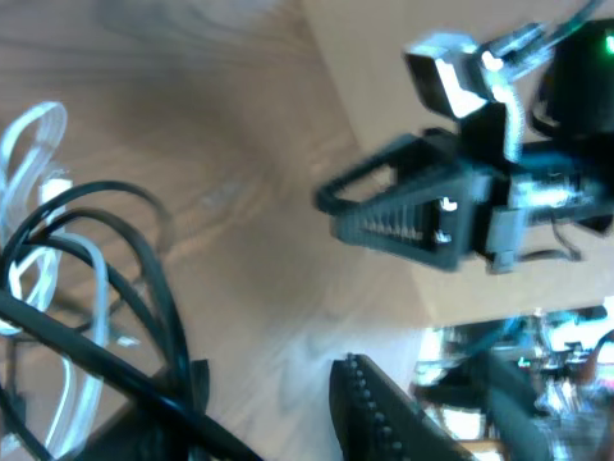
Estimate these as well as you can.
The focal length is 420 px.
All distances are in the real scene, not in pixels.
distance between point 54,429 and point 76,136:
0.236m
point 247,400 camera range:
0.444m
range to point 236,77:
0.588m
